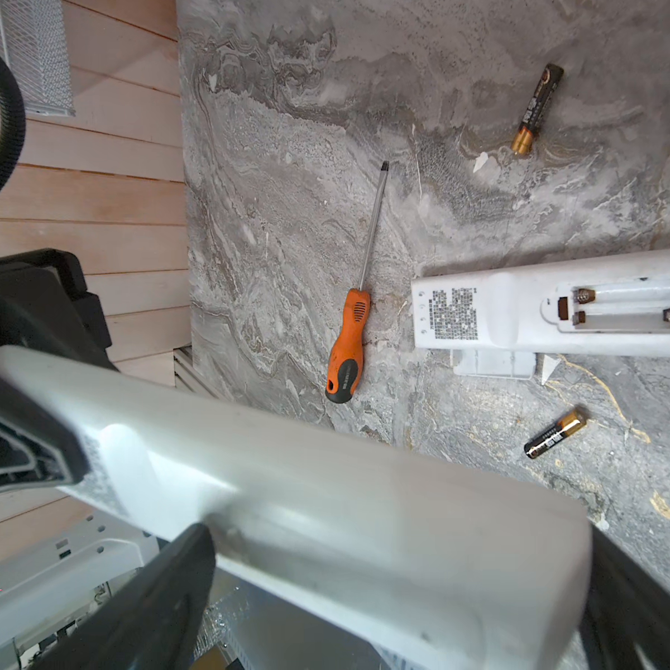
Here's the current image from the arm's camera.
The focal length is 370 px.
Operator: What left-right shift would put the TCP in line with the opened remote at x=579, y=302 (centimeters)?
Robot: Right 10.8 cm
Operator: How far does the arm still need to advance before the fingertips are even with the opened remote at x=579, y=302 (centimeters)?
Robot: 12.5 cm
